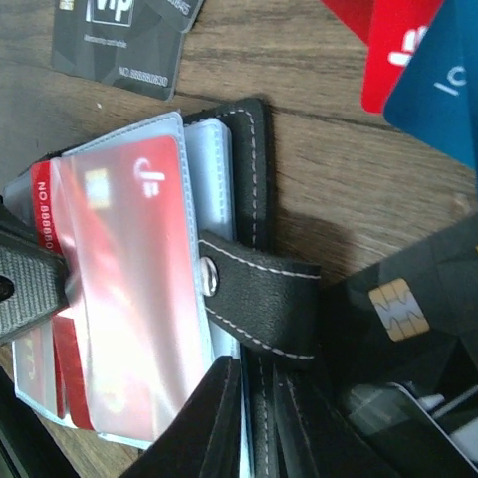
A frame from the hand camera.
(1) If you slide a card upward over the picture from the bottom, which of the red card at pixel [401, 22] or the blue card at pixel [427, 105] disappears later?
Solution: the red card
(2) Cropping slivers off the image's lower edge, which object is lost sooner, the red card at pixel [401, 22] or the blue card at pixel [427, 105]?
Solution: the blue card
